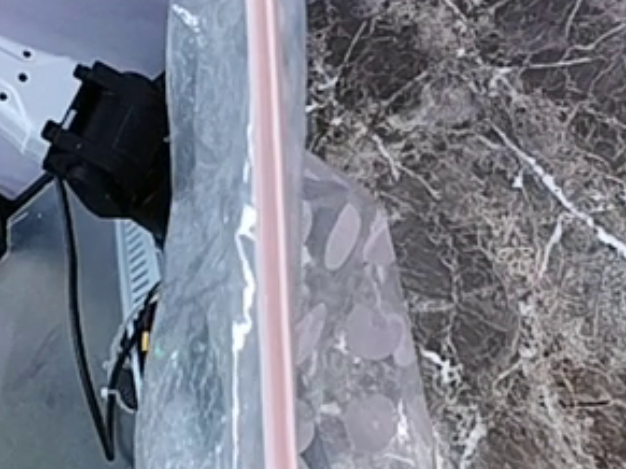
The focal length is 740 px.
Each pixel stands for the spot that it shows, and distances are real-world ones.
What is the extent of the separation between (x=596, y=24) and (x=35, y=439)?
525mm

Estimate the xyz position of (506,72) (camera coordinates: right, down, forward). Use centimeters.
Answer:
(12.9, -10.6, 46.8)

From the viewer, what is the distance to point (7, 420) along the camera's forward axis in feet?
1.96

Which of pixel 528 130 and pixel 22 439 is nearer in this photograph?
pixel 528 130

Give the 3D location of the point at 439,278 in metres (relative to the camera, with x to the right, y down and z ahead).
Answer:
(0.074, 0.026, 0.424)

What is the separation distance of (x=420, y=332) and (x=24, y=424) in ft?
1.18

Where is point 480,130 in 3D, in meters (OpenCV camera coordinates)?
(0.107, -0.066, 0.459)

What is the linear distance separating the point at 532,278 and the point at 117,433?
311 millimetres

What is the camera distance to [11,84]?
441mm

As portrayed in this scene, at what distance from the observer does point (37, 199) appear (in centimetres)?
74.5

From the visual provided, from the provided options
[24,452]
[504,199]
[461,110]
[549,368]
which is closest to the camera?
[549,368]

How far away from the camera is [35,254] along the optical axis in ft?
2.27

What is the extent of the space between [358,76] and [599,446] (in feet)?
1.09

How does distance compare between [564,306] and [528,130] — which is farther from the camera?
[528,130]

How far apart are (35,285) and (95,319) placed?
0.12m

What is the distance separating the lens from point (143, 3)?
65.0 cm

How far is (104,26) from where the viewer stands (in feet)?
2.14

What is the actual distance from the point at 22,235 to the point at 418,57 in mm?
453

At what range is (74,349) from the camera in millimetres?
584

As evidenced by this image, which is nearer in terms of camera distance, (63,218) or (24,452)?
(24,452)

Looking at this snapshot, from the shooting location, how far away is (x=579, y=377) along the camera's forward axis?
1.141 feet

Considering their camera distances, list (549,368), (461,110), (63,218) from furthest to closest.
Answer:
1. (63,218)
2. (461,110)
3. (549,368)

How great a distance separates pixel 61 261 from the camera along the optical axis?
2.161 ft
